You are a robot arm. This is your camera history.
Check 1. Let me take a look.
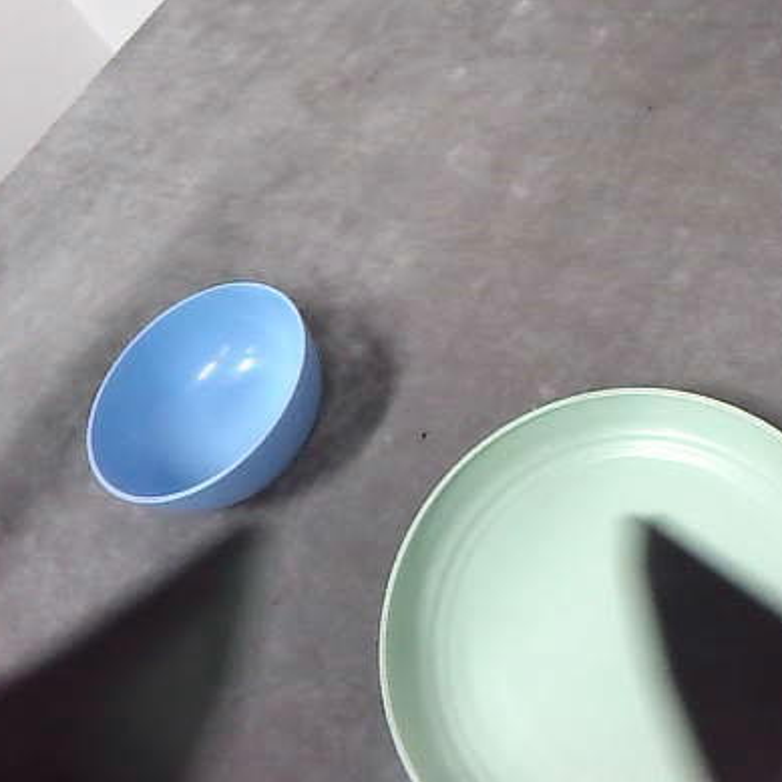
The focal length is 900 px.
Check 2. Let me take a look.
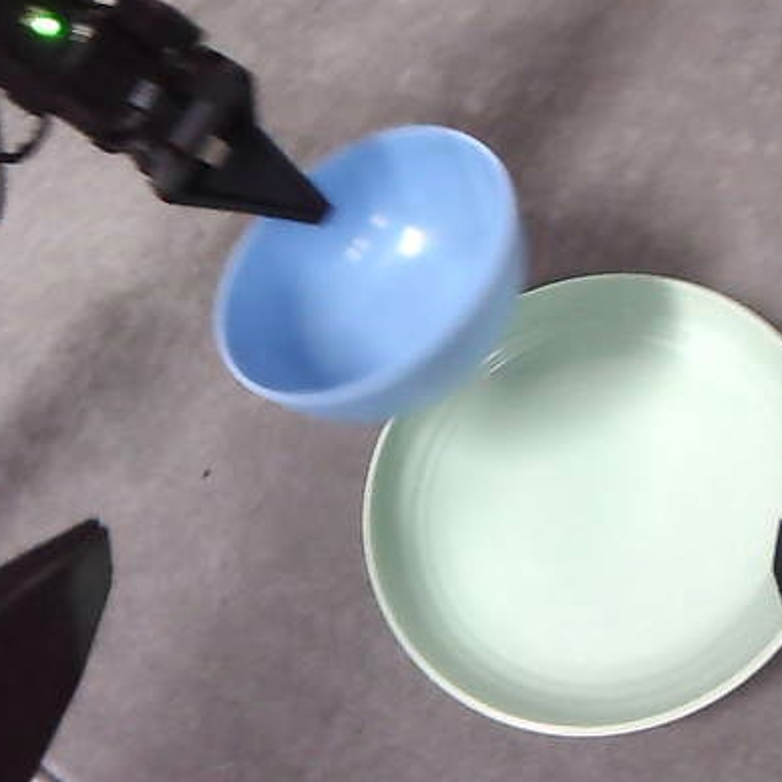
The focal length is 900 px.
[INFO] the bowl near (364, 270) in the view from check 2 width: 13.3 cm.
